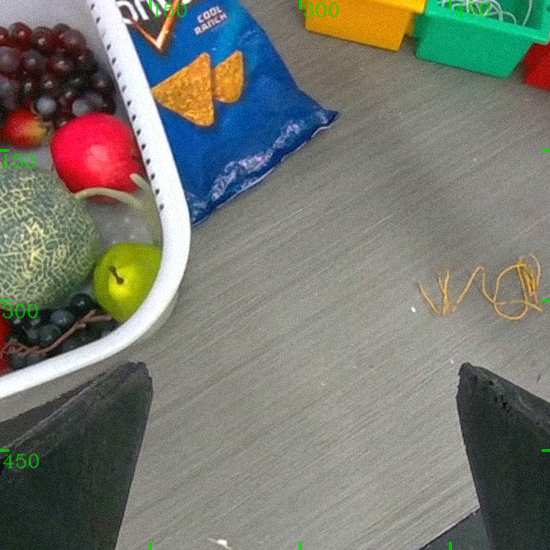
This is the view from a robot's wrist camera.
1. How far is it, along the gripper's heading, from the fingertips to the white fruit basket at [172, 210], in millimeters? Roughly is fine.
around 203 millimeters
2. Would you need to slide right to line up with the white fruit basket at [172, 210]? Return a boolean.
false
